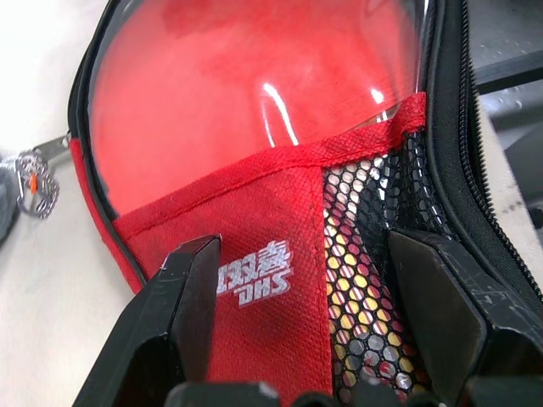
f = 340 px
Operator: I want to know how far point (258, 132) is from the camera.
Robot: about 5.0 inches
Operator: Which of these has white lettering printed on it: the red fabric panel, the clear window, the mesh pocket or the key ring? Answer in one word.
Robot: Panel
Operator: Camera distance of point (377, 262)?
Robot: about 4.0 inches
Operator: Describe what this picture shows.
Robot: A gripper with dark fingers is over a red and black zippered case with a clear window, a mesh pocket and white lettering, lying on a pale surface.
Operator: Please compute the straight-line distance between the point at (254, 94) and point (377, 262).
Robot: about 3.1 inches
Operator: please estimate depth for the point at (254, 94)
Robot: about 5.1 inches
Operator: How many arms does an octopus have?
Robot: Eight arms
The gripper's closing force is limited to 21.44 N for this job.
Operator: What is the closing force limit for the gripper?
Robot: 21.44 N
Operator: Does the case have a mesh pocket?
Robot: Yes, there is a black mesh pocket on it.
